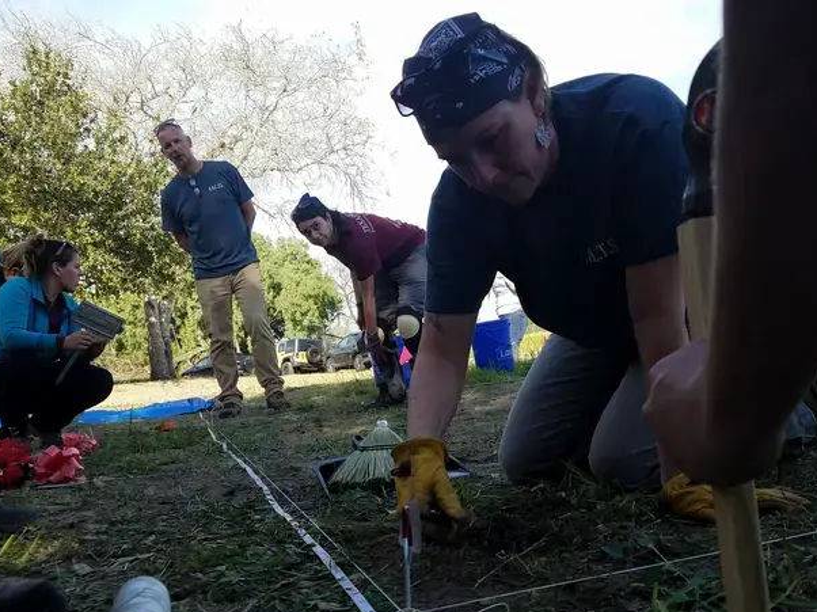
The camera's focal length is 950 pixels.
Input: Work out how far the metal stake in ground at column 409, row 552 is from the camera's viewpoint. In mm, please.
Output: roughly 1245 millimeters
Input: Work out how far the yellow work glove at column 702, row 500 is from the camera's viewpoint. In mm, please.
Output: roughly 1549 millimeters
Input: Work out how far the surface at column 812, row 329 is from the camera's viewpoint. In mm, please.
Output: roughly 641 millimeters
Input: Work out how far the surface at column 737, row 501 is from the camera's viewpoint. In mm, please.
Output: roughly 827 millimeters
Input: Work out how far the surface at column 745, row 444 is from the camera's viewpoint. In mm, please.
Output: roughly 710 millimeters
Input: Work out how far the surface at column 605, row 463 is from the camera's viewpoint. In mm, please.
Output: roughly 1870 millimeters
